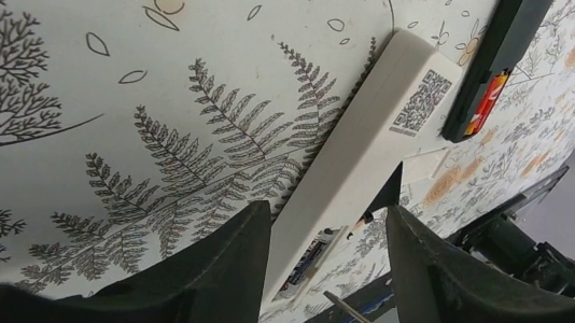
Q: How big is the gap between the gripper tips and the white remote at x=362, y=136?
A: The fingertips are 4 cm from the white remote at x=362, y=136.
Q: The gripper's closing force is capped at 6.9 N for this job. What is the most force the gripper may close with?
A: 6.9 N
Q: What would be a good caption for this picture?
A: A gripper reaches around a long white device on a fern-patterned surface.
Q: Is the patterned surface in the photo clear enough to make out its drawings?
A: Yes, the dark line drawings show up clearly against the pale background.
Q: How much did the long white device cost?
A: Can't tell from the photo.
